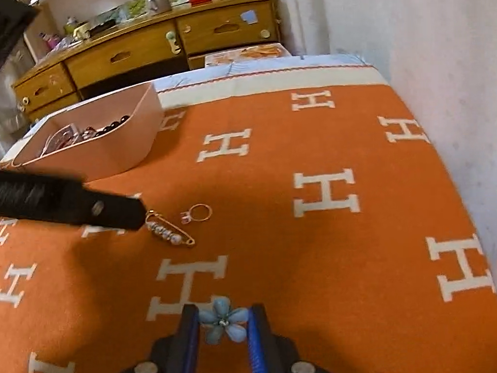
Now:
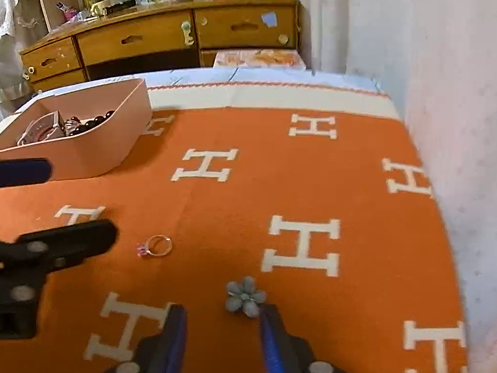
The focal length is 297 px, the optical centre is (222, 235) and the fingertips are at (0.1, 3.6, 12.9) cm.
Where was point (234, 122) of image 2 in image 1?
[241, 108]
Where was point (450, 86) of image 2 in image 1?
[423, 43]
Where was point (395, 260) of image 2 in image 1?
[406, 193]
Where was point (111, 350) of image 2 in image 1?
[173, 307]
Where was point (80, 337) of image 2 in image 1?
[140, 302]
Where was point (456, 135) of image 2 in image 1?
[438, 84]
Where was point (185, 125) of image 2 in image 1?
[198, 117]
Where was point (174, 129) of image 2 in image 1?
[188, 122]
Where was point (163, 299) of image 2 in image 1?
[214, 254]
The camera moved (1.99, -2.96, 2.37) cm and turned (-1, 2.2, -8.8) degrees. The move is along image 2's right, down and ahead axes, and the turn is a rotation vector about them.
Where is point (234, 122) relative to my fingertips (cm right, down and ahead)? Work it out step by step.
Same point in image 1: (241, 108)
Lens distortion: too large to triangulate
Depth ≈ 28.6 cm
Right of the camera ≈ 1.2 cm
Down from the camera ≈ -11.5 cm
Offset = (right, down, depth) - fingertips = (1.2, -11.5, 28.6) - (0.1, 3.6, 12.9) = (1.1, -15.1, 15.7) cm
Is that point where the fingertips would close? no
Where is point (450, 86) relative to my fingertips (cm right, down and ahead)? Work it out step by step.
Same point in image 1: (423, 43)
Lens distortion: too large to triangulate
Depth ≈ 15.5 cm
Right of the camera ≈ 17.5 cm
Down from the camera ≈ -11.4 cm
Offset = (right, down, depth) - fingertips = (17.5, -11.4, 15.5) - (0.1, 3.6, 12.9) = (17.4, -15.0, 2.6) cm
Is that point where the fingertips would close? no
